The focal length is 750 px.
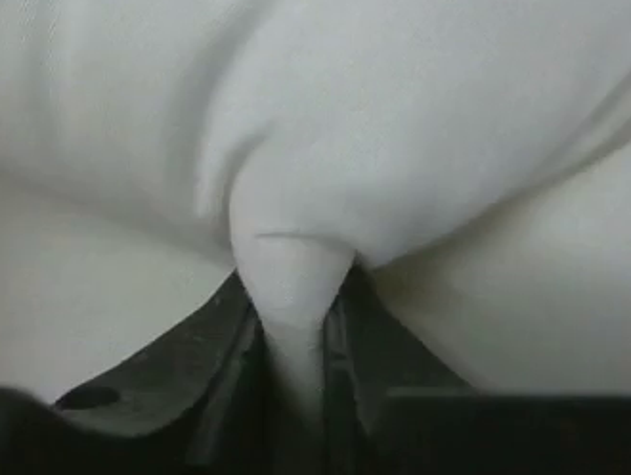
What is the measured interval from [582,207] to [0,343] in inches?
4.53

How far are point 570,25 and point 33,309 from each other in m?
0.12

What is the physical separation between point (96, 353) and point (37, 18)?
64mm

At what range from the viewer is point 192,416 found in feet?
0.23

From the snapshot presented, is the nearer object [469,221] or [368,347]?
[368,347]

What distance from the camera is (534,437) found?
0.03 meters

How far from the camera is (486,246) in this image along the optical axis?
13.3 centimetres

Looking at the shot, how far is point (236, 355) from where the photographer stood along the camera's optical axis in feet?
0.30

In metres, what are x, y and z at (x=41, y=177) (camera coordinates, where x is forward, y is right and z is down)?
(0.146, -0.053, -0.012)

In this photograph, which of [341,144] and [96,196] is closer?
[341,144]

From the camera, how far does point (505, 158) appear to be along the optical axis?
122 millimetres

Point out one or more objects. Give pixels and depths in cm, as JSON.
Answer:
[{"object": "pillow", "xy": [335, 0], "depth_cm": 11.7}]

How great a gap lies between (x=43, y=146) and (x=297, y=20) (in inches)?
2.18

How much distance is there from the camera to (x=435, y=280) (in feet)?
0.44

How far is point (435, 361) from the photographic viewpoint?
8.8cm

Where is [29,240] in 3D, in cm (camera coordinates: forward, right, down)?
(15.4, -5.8, 0.0)

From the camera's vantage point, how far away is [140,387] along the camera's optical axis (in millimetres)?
81

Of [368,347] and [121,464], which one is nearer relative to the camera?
[121,464]
